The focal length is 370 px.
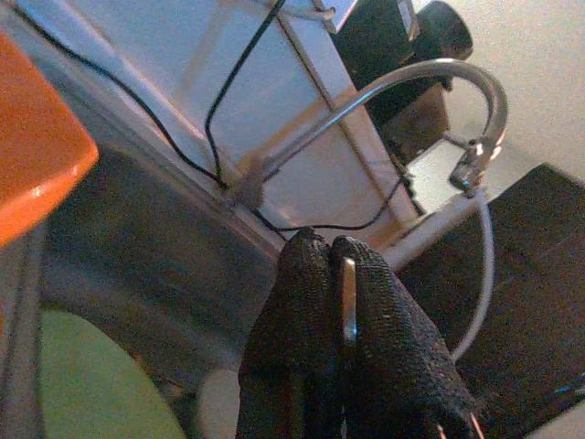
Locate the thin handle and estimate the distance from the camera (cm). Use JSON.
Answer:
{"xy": [347, 294], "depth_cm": 6.9}

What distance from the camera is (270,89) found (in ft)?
1.528

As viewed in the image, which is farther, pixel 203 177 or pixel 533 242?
pixel 533 242

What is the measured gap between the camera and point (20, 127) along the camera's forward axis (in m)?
0.111

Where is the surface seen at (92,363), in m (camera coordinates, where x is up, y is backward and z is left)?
(-0.137, -0.349, 0.193)

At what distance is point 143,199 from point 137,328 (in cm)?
16.5

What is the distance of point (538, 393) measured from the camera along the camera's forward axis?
1.616 ft

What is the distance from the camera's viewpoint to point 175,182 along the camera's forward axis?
412 mm

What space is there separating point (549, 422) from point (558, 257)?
224 millimetres

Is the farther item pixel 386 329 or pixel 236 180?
pixel 236 180

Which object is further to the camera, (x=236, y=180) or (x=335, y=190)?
(x=335, y=190)

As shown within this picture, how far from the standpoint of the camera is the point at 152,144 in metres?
0.398

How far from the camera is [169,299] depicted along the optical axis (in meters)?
0.495

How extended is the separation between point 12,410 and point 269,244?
17.09 inches

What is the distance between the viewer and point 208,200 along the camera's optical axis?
17.76 inches

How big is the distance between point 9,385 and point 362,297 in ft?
0.429

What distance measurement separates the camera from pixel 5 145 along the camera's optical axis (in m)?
0.104

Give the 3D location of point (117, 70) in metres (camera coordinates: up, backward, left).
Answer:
(0.156, -0.386, 0.188)
